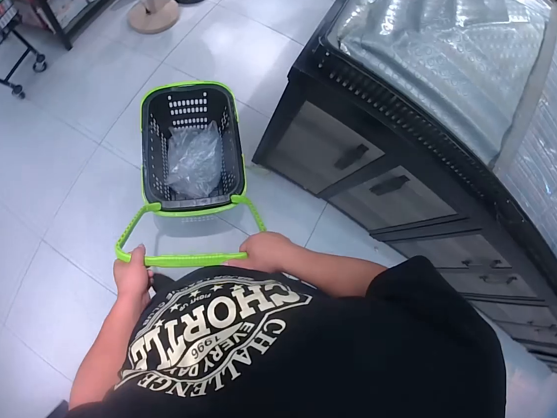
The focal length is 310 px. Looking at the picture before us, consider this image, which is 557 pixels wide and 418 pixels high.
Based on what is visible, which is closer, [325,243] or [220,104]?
[220,104]

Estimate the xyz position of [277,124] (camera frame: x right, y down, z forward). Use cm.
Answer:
(0.1, -30.3, 107.3)

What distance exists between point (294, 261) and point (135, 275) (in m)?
0.295

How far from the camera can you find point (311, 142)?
106.5 centimetres

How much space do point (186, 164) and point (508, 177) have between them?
46.75 inches

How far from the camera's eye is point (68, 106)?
1.303 m

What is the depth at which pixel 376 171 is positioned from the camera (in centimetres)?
100.5

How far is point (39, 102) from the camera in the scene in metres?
1.216

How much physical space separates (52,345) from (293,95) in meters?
1.638

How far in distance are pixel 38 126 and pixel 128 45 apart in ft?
2.312

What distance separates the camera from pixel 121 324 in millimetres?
431

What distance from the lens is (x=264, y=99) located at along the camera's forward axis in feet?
4.979

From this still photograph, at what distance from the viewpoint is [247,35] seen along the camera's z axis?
1.602m

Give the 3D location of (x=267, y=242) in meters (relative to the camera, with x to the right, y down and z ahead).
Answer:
(-0.020, 0.064, 0.581)

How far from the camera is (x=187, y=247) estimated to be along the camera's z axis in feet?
4.567

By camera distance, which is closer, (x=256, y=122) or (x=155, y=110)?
(x=155, y=110)

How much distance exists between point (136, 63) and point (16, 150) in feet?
2.762

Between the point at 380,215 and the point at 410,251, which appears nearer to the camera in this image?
the point at 380,215

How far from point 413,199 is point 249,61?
117.5 centimetres

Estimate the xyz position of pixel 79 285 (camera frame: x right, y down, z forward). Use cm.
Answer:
(-97.1, 39.0, 124.5)

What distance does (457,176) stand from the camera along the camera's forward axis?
0.807 m
